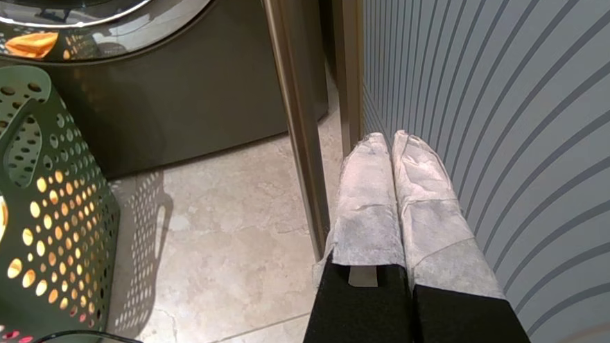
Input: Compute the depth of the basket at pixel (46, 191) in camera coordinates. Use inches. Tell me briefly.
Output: Depth: 25.0 in.
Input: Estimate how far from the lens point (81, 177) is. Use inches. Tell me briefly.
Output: Somewhere near 29.4 in.
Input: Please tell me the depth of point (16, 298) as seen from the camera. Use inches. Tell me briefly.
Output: Estimated at 22.1 in.
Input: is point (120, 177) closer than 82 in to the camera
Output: Yes.
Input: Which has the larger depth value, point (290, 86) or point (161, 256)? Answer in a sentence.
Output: Point (161, 256) lies farther out.
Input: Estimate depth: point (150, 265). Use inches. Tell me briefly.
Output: Around 32.6 in.
